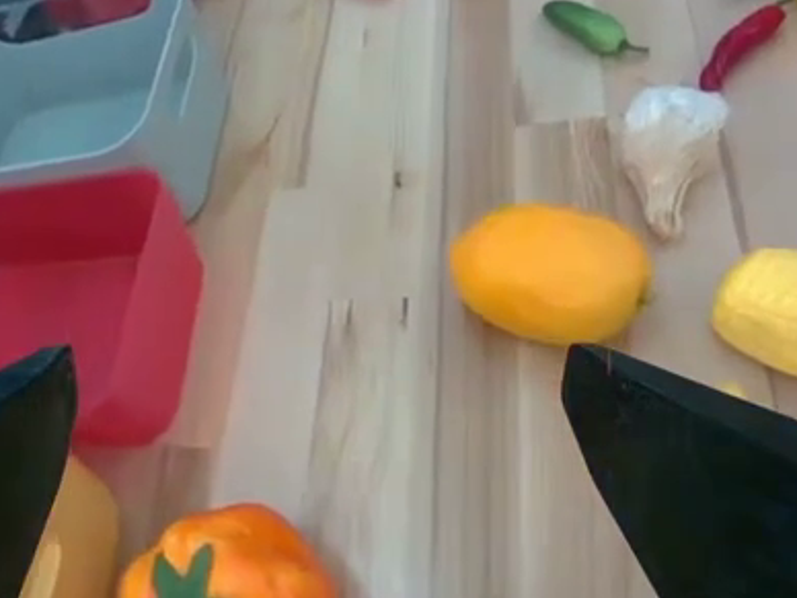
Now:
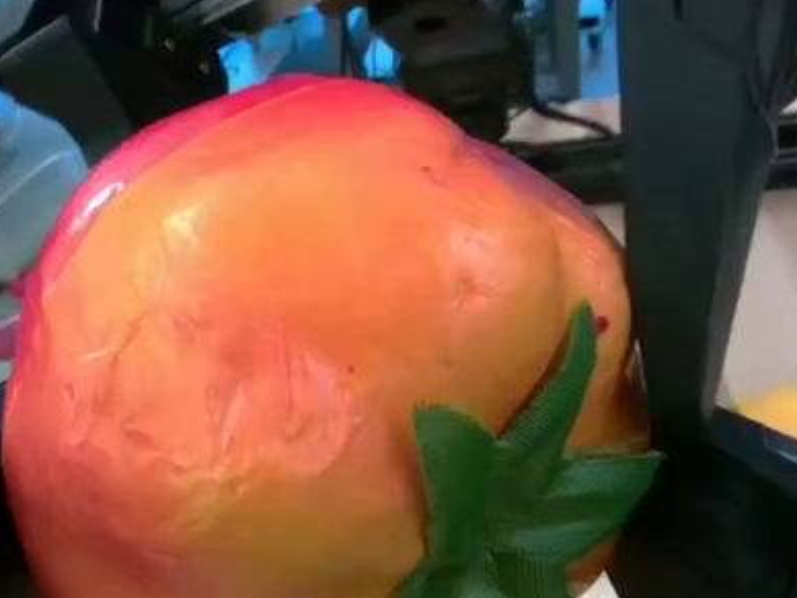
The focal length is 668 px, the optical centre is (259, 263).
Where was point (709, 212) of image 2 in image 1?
out of view
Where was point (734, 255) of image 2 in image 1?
out of view
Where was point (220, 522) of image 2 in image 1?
out of view
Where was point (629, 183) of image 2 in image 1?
moved
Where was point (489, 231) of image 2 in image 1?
out of view
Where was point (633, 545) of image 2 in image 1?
on the gripper
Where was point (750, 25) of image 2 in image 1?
out of view
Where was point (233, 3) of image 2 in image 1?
out of view
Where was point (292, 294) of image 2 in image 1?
out of view
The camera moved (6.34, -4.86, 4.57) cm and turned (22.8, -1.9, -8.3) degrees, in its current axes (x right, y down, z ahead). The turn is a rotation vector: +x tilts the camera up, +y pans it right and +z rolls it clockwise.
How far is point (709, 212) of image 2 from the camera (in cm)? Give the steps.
Match in image 1: out of view, so can't triangulate
Depth ≈ 6.6 cm
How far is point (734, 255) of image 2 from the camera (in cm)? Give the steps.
Match in image 1: out of view, so can't triangulate
Depth ≈ 6.8 cm
